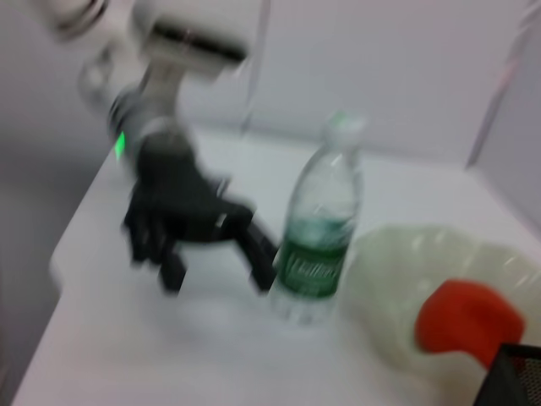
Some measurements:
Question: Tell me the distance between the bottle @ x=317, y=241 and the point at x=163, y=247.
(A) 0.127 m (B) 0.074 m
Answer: A

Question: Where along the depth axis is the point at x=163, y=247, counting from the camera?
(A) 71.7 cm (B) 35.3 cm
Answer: B

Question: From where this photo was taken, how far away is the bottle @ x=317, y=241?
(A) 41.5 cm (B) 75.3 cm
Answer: A

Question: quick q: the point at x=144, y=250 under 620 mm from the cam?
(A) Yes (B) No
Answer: A

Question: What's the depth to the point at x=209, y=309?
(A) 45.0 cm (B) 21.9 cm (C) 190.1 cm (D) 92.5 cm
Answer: A

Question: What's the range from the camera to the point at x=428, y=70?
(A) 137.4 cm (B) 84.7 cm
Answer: B

